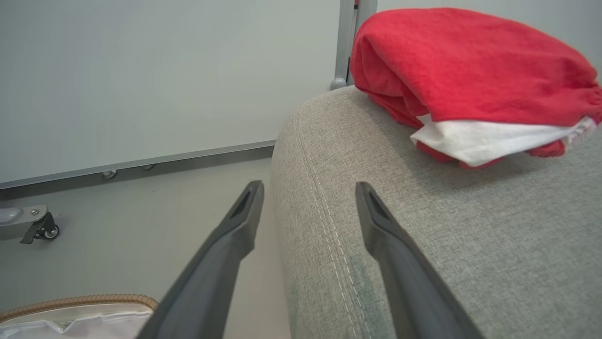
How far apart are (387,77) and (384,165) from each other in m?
0.072

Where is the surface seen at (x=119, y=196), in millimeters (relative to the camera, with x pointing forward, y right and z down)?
(607, -487, 74)

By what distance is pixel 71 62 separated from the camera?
41.3cm

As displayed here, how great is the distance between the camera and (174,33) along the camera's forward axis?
422 mm

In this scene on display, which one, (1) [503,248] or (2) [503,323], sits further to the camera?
(1) [503,248]

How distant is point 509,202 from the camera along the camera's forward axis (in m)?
0.143

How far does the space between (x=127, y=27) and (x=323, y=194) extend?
1.570 feet

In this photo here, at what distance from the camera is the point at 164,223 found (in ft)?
1.781

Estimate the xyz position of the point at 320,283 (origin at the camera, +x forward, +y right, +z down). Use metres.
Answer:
(0.159, 0.014, 0.079)

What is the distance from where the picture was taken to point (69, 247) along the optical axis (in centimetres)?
50.4

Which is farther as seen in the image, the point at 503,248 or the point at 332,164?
the point at 332,164

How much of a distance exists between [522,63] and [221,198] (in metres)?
0.586

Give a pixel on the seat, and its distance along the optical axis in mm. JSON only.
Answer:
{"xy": [447, 235], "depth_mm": 138}

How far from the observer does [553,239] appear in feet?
0.405

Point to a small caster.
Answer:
[42, 229]

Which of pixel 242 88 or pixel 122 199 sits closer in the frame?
pixel 242 88

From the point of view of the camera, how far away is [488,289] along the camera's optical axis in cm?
11.5

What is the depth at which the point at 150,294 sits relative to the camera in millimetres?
433

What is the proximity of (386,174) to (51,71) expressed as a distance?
2.041 ft
